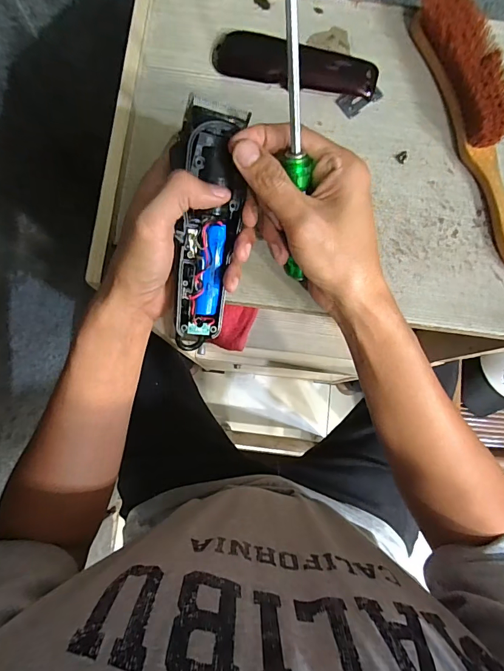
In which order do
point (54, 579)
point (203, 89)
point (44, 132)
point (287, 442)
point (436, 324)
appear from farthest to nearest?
1. point (287, 442)
2. point (44, 132)
3. point (203, 89)
4. point (436, 324)
5. point (54, 579)

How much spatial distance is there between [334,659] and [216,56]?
0.471 metres

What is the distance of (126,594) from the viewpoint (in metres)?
0.238

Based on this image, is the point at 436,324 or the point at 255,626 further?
the point at 436,324

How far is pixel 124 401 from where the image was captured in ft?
1.130

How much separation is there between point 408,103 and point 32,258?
55.4cm

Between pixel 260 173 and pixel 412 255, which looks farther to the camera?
pixel 412 255

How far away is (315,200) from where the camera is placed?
266mm

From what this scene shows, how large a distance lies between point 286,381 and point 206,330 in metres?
0.897

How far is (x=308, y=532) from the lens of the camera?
1.200 ft

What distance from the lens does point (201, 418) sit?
2.207ft

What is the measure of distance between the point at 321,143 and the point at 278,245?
0.235 feet

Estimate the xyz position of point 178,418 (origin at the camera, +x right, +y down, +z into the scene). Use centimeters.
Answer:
(-12.3, 14.3, 65.9)

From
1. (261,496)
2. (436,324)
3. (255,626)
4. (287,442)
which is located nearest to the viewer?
(255,626)

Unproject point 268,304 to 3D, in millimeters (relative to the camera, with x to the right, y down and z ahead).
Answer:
(14, -26, 341)

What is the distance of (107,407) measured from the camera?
1.093ft

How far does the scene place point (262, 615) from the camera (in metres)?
0.238

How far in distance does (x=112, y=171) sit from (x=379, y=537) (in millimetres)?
561

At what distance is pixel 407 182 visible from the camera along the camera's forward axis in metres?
0.358

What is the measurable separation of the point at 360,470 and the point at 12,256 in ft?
1.950

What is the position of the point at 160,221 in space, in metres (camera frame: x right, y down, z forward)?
(-0.058, -0.071, 0.255)

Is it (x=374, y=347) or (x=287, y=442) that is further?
(x=287, y=442)

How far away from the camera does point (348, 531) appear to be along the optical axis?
391mm
